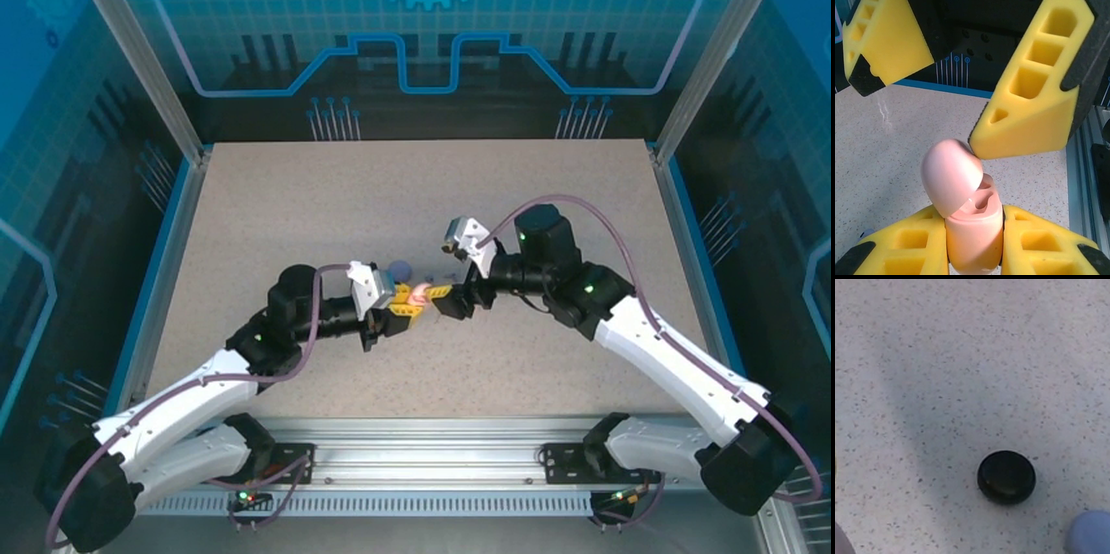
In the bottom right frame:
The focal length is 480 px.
i wonder if the round black case located at (1007, 477) is wider than 8.1 cm
Write 1 for yes and 0 for no. 0
i need the depth for the speckled table located at (1064, 318) about 55.3 cm
Quick one: depth of the round lilac case located at (1099, 541)? about 36.0 cm
